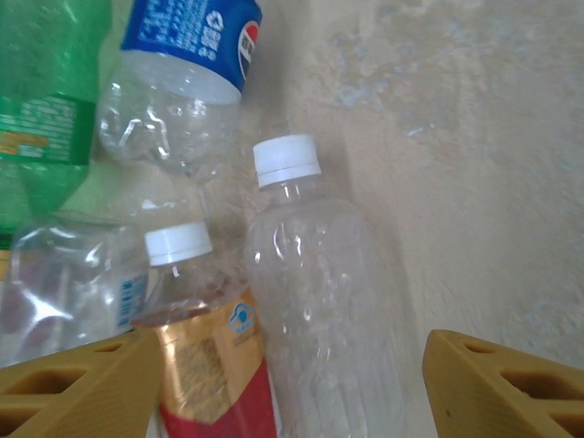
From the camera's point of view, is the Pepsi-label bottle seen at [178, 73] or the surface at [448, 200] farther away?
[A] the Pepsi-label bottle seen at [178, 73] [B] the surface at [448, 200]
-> B
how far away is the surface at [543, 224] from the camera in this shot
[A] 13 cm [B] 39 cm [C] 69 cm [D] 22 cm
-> D
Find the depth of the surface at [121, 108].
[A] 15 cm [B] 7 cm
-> A
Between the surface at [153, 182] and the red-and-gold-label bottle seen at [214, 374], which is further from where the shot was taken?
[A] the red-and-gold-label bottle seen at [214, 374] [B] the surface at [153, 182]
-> B
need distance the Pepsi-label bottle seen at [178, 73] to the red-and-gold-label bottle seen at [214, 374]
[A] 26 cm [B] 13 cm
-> B
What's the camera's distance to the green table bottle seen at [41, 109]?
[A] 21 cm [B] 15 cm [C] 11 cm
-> B
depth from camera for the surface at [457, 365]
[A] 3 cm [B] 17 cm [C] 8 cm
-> C
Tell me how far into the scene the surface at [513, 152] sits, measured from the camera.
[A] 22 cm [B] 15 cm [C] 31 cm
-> A
